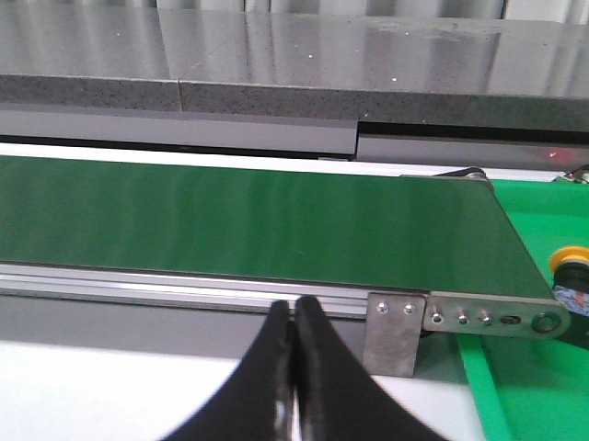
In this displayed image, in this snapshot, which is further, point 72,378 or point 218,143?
point 218,143

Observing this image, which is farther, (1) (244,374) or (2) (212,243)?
(2) (212,243)

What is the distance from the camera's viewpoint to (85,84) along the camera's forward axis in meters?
0.56

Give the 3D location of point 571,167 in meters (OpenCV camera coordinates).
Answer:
(0.350, -0.053, 0.570)

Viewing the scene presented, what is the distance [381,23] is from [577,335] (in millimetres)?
773

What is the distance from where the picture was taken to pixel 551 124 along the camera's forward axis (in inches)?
20.93

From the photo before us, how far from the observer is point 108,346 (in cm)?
32.5

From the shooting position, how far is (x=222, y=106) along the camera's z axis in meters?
0.56

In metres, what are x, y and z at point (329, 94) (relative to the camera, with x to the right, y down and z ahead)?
(0.046, -0.137, 0.537)

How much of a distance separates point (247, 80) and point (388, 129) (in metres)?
0.19

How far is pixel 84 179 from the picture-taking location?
38.7 cm

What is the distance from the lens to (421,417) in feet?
0.92

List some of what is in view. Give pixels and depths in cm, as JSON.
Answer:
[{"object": "button", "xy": [571, 268], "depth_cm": 35.5}, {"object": "metal bracket", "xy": [396, 332], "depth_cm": 28.6}, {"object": "green tray", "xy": [526, 387], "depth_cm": 29.6}]

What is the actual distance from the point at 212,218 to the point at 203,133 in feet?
0.92

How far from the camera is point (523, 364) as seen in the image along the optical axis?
31.3cm

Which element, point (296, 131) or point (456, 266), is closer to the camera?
point (456, 266)

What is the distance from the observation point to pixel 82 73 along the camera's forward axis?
0.57 meters

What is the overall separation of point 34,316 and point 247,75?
0.37m
